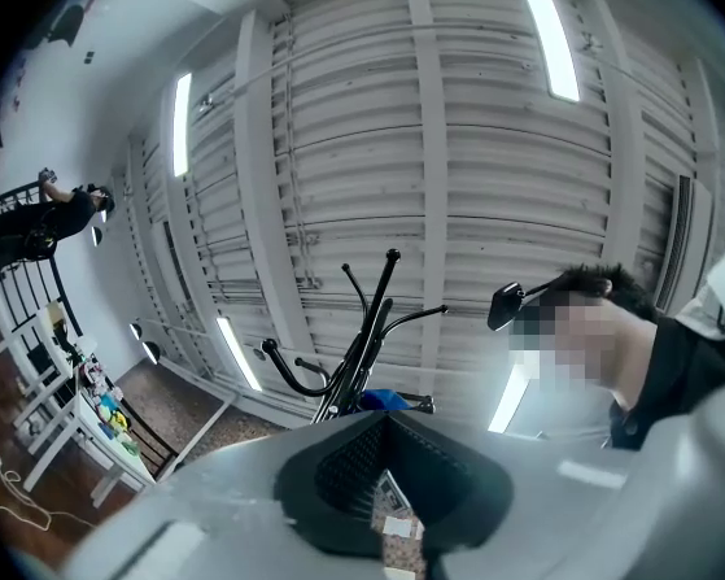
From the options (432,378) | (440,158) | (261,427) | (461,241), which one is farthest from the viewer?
(261,427)

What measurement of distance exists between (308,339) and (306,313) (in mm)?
358

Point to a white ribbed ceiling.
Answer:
(349, 130)

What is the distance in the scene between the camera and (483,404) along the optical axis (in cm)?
205.9

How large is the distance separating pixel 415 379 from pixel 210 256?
3521 mm

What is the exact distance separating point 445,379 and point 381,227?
1899 mm

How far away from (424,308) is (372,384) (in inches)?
61.27

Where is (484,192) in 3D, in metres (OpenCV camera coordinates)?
(0.964, -0.825, 1.349)

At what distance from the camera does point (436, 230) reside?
4.465ft

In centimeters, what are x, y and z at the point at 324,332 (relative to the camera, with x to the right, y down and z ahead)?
(-49.1, 54.7, 247.2)

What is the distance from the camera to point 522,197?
1.239 m

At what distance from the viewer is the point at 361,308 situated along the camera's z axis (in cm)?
214.9

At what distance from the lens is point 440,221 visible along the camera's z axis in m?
1.324

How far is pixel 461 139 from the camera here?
126.9cm

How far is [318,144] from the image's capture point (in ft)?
5.445

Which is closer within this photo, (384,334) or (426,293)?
(384,334)

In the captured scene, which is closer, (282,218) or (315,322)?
(282,218)

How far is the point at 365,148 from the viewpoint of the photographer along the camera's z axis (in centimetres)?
154.7
